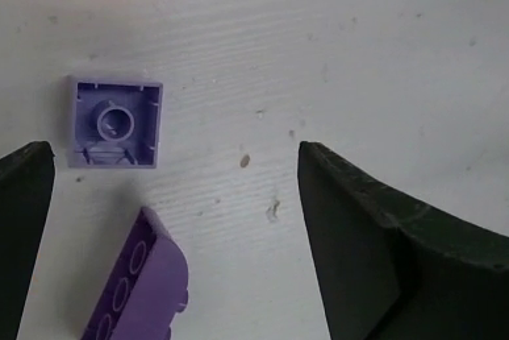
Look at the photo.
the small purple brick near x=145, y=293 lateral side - Left.
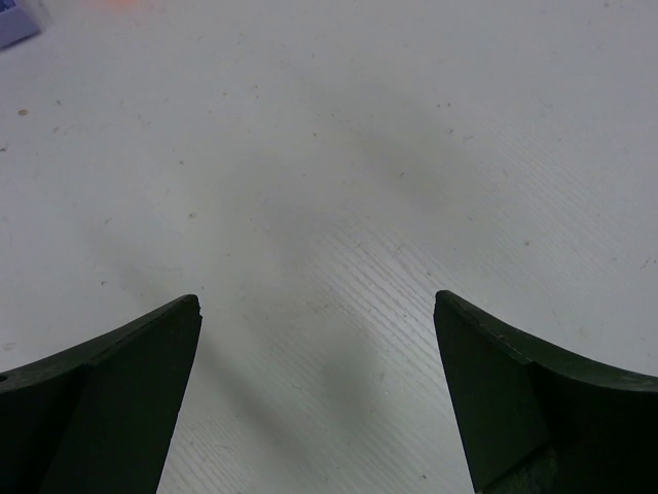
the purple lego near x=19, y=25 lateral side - Left.
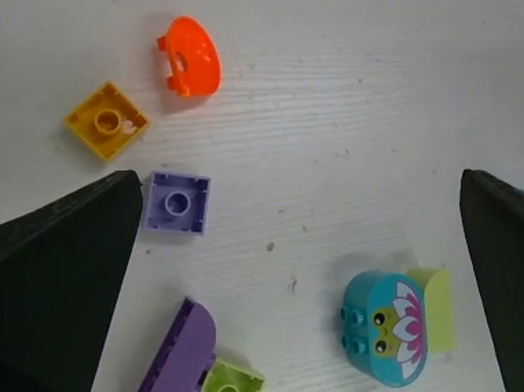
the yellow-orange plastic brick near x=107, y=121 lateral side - Left.
